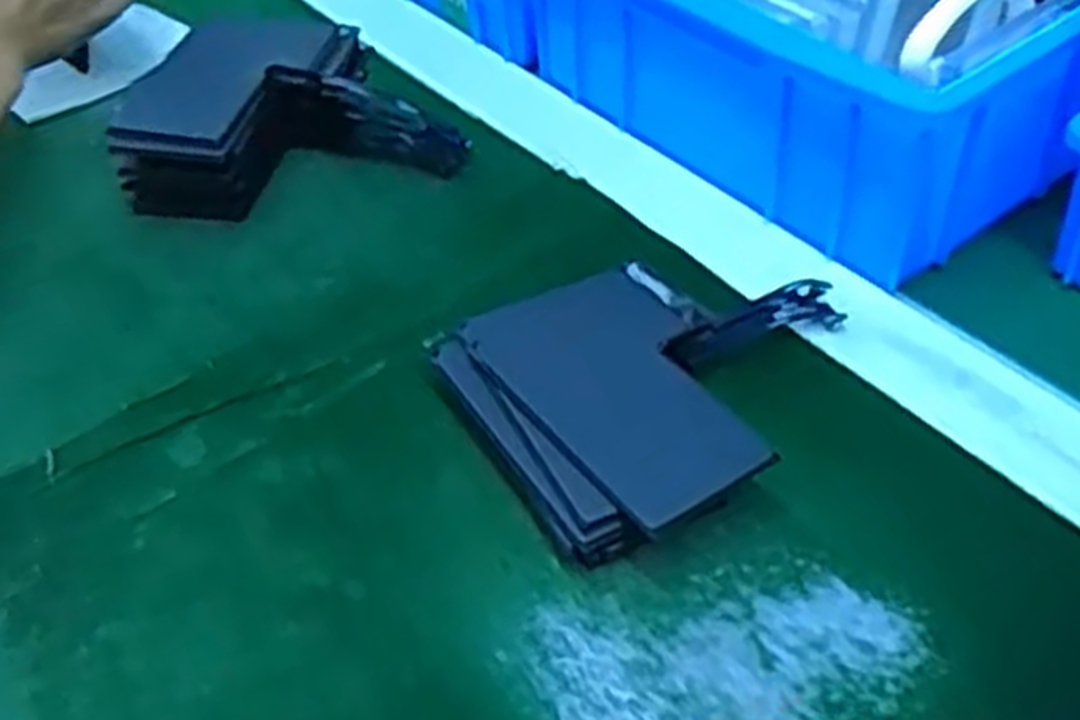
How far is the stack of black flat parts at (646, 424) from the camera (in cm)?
38.1
